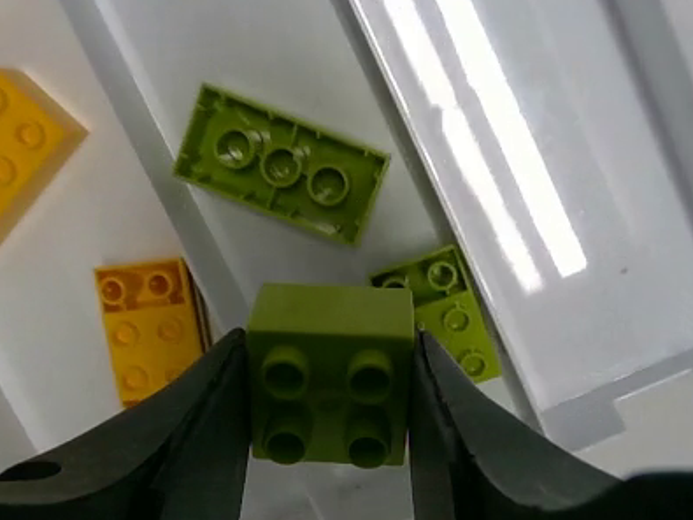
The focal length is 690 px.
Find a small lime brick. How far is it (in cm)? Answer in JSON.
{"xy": [332, 364], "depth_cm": 13.2}
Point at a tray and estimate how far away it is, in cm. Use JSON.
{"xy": [642, 187], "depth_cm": 23.4}
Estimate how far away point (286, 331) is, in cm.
13.0
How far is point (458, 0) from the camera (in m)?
0.23
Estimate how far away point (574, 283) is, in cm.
24.1
